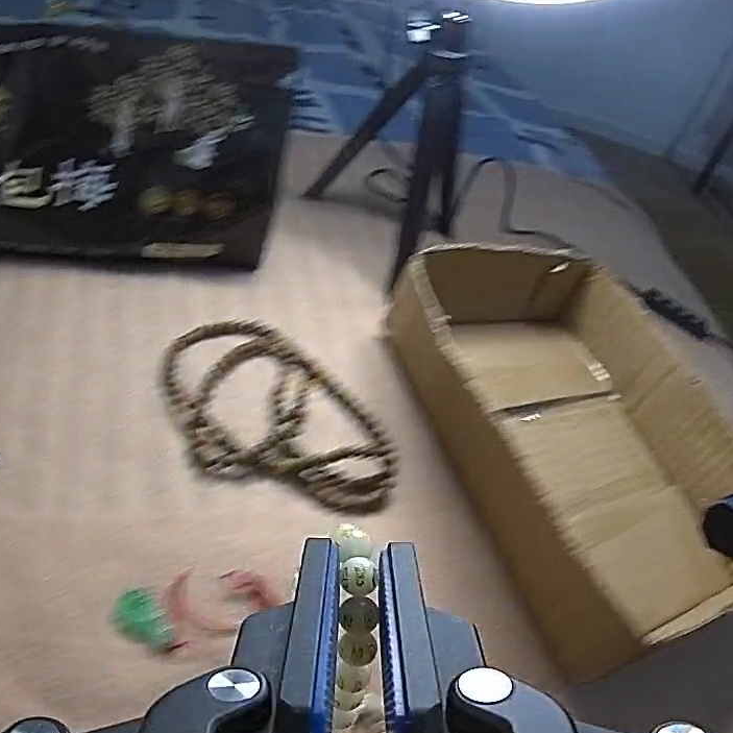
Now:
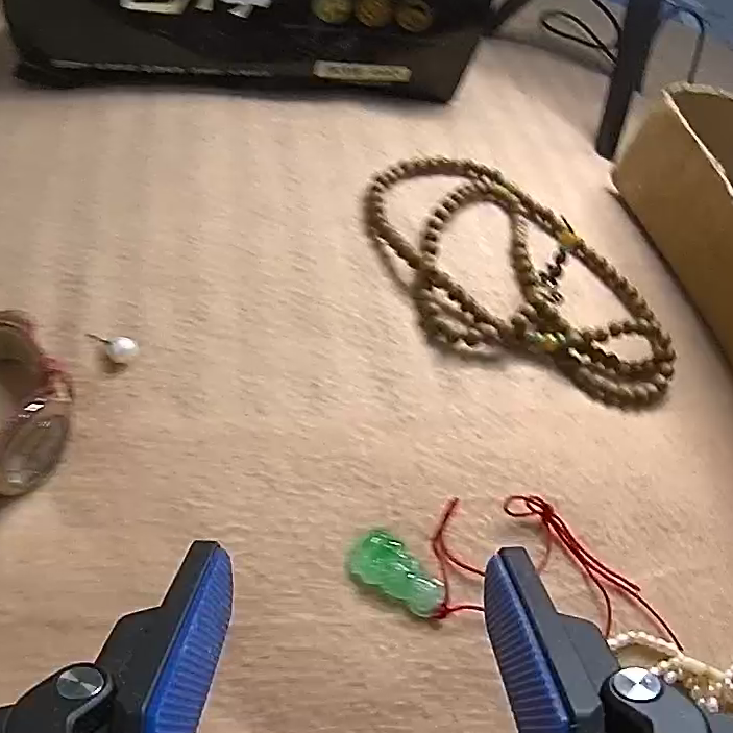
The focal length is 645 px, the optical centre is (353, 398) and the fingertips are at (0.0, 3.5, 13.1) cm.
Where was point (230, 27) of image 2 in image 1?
[82, 218]
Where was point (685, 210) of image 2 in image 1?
[421, 354]
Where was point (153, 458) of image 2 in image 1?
out of view
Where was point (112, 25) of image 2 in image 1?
out of view
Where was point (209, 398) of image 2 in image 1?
[38, 499]
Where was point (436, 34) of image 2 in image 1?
[238, 218]
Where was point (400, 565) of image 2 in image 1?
[147, 614]
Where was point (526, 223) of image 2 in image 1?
[290, 372]
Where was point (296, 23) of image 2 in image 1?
[130, 214]
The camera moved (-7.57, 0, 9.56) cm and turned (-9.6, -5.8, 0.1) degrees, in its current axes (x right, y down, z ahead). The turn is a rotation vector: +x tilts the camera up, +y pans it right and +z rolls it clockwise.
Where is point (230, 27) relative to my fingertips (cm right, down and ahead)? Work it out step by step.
Match in image 1: (82, 218)
Lens distortion: too large to triangulate
Depth by eye ≈ 26.4 cm
Right of the camera ≈ -5.8 cm
Down from the camera ≈ -17.5 cm
From the fingertips = (right, down, depth) − fingertips = (-5.8, -17.5, 26.4) − (0.0, 3.5, 13.1) = (-5.8, -21.0, 13.3) cm
Between the fingers? no
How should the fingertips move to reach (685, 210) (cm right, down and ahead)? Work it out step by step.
Match in image 1: (421, 354)
Lens distortion: too large to triangulate
Depth by eye ≈ 25.6 cm
Right of the camera ≈ 15.1 cm
Down from the camera ≈ -8.5 cm
From the fingertips = (right, down, depth) − fingertips = (15.1, -8.5, 25.6) − (0.0, 3.5, 13.1) = (15.1, -12.0, 12.5) cm
Between the fingers? no
